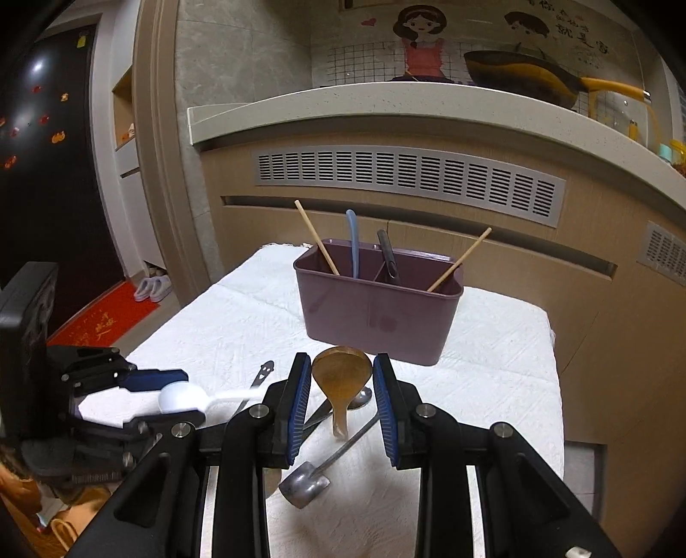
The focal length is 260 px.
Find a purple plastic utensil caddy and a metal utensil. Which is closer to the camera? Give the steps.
Purple plastic utensil caddy: pixel (368, 314), depth ~ 28.9 cm
Metal utensil: pixel (305, 483), depth ~ 18.9 cm
Comparison: 18.9 < 28.9
Closer: metal utensil
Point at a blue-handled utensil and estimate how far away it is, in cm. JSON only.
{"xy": [351, 216], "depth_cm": 32.4}
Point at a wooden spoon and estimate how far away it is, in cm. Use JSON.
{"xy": [341, 371], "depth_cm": 13.0}
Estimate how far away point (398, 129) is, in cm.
35.3
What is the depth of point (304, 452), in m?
0.218
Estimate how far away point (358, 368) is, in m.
0.129
